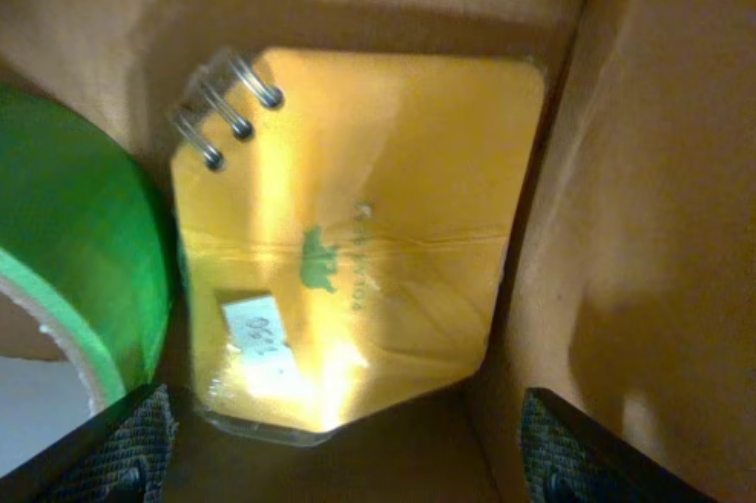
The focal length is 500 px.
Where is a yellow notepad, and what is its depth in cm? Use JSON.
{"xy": [345, 224], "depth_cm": 10.7}
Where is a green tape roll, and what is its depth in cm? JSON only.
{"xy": [5, 187], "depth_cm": 8.1}
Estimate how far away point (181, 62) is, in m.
0.111
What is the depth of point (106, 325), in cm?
8.6
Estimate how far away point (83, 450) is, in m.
0.066
